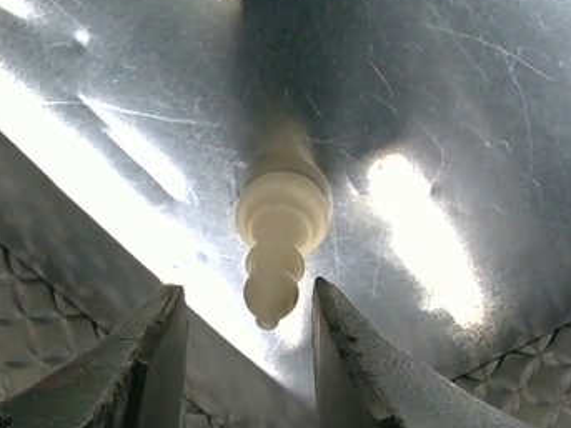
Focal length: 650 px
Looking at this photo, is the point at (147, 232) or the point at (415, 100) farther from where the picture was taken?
point at (147, 232)

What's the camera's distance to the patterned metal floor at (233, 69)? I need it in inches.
6.2

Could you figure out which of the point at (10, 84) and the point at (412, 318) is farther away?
point at (412, 318)

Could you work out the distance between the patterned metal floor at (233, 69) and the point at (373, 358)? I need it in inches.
3.3

